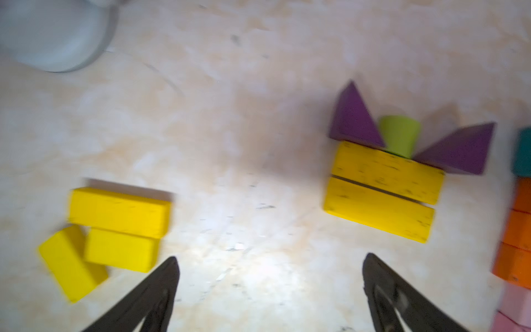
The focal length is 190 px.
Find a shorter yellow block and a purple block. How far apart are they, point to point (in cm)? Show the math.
Shorter yellow block: pixel (115, 249), depth ~ 17.1 cm
Purple block: pixel (353, 127), depth ~ 15.2 cm
Offset in the image plane ~ 23.3 cm
Depth offset = 17.1 - 15.2 = 1.9 cm
Total distance = sqrt(offset in the image plane**2 + depth offset**2) = sqrt(23.3**2 + 1.9**2) = 23.4 cm
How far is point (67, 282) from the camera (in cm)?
17.2
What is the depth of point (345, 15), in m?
0.181
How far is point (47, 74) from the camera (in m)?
0.186
